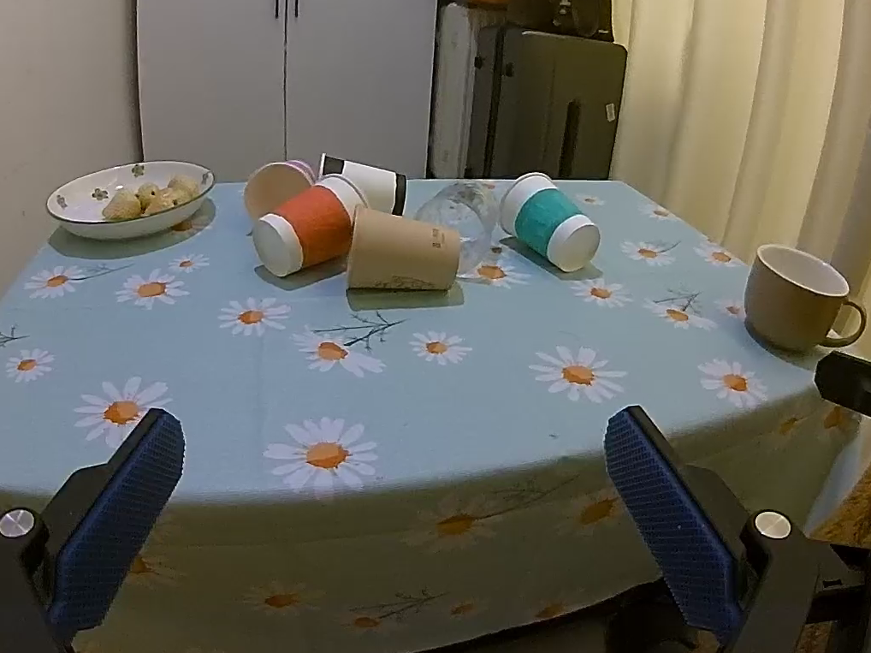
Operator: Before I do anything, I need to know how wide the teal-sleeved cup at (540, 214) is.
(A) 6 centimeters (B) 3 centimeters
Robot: (A) 6 centimeters
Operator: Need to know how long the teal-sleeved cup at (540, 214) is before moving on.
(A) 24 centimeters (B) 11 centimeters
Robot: (B) 11 centimeters
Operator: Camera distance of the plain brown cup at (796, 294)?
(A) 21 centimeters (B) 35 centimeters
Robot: (B) 35 centimeters
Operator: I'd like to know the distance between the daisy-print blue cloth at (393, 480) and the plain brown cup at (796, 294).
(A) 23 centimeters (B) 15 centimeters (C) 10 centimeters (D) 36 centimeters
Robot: (D) 36 centimeters
